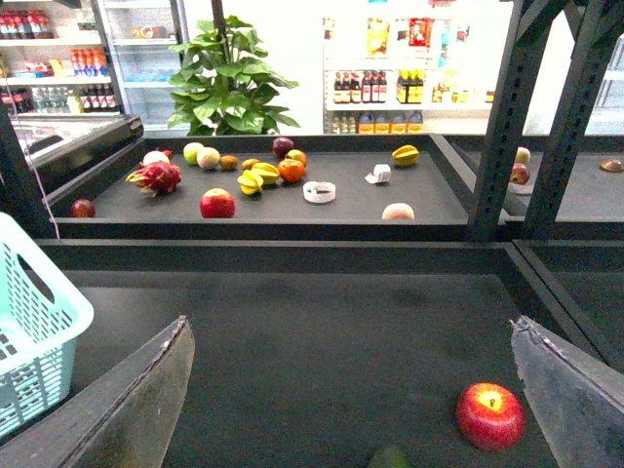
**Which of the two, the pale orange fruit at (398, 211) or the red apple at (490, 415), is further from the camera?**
pale orange fruit

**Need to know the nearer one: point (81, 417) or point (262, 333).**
point (81, 417)

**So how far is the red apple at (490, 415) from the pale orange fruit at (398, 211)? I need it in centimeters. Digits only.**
58.0

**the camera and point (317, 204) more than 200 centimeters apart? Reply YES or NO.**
NO

